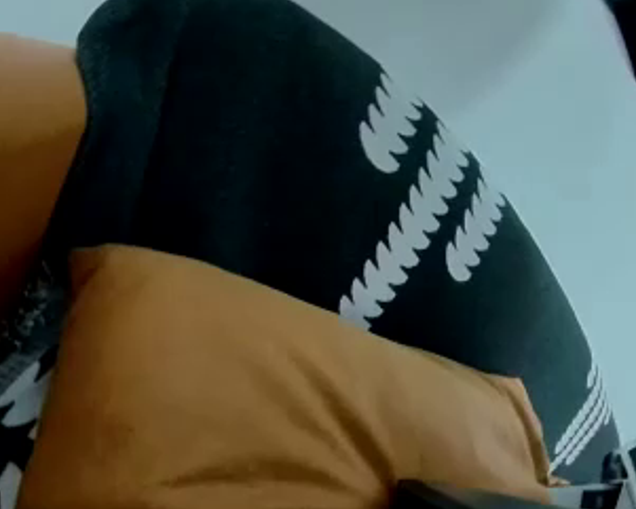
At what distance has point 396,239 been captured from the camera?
0.924ft

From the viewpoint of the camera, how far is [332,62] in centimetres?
24.4

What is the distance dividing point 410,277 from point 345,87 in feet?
0.537

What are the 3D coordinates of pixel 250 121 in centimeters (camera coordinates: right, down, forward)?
(-4.2, -9.3, 21.7)

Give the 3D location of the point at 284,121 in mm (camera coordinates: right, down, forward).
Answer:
(-20, -95, 228)

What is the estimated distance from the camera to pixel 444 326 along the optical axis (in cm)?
32.1

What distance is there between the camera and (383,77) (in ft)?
0.885

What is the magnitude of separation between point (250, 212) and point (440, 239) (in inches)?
6.94

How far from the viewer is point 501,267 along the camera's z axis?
34.8 cm

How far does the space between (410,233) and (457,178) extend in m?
0.075

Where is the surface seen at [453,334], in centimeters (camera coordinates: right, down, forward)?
(14.1, 7.6, 32.8)

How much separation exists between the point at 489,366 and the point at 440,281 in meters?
0.142

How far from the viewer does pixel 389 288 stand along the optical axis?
0.946 ft

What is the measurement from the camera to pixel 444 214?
302 millimetres

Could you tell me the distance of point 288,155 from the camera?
233 millimetres

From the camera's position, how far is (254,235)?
8.96 inches
